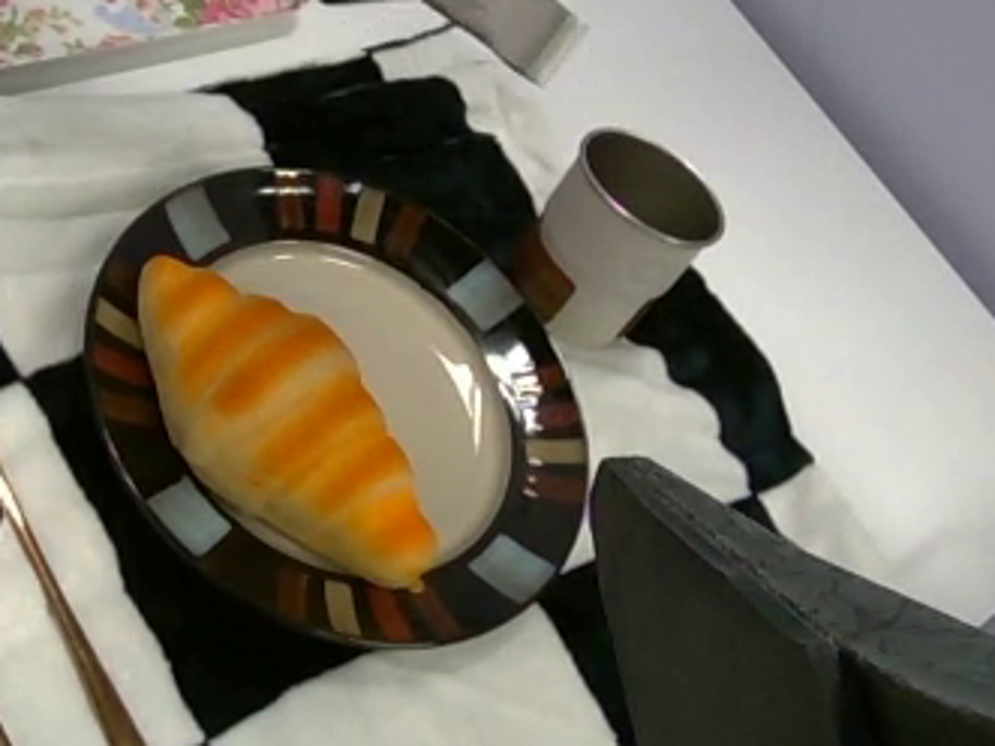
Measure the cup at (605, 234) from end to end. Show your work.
Real size: about 10.1 cm
Edges: (534, 306), (680, 159)
Size in the image = sqrt((680 - 534)^2 + (306 - 159)^2) = 207 px
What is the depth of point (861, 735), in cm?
7.5
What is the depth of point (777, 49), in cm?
88.7
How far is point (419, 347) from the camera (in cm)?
52.4
